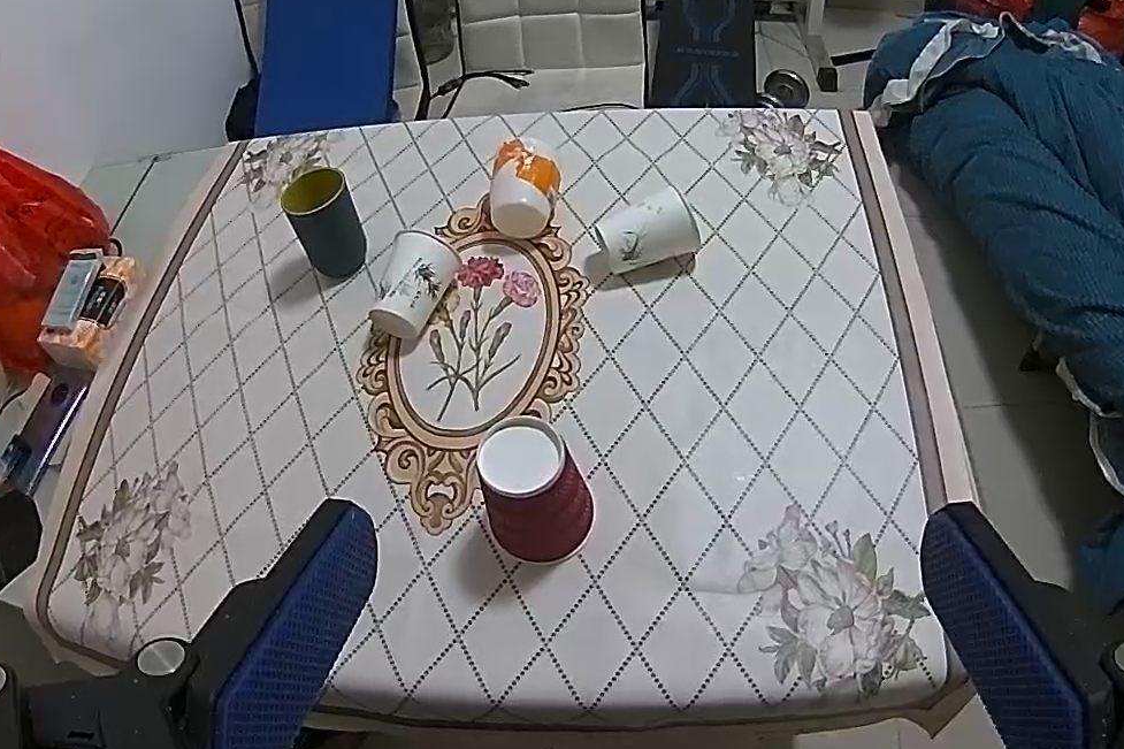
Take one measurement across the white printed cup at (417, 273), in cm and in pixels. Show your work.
Actual span ≈ 10.1 cm
Opposite edges: (388, 331), (436, 237)
Span in pixels = √((436 - 388)² + (331 - 237)²) = 106 px
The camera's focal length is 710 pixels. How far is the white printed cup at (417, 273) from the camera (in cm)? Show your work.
Depth = focal length × actual span / span in pixels = 710 × 10.1 / 106 = 67.7 cm
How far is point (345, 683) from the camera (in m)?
0.46
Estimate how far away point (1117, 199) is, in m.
1.29
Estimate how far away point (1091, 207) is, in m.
1.26
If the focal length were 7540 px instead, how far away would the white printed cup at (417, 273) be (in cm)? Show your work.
Depth = focal length × actual span / span in pixels = 7540 × 10.1 / 106 = 718.4 cm
